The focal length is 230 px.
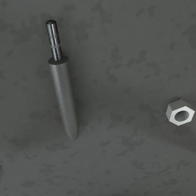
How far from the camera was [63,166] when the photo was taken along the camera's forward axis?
123mm

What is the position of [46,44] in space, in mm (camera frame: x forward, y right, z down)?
(81, -19, -20)

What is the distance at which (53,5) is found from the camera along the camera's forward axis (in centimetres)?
7.3

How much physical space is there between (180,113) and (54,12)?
6.9cm

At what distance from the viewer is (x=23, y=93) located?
0.093m

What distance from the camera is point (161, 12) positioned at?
0.253 ft

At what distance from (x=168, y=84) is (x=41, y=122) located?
0.058 metres

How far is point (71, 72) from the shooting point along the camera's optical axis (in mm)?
88

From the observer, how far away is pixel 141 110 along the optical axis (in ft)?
0.335

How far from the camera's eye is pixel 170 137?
114 mm

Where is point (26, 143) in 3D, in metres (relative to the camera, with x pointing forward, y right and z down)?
(0.110, -0.036, 0.022)

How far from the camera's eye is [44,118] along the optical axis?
10.1 cm

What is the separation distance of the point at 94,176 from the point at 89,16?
9.0cm
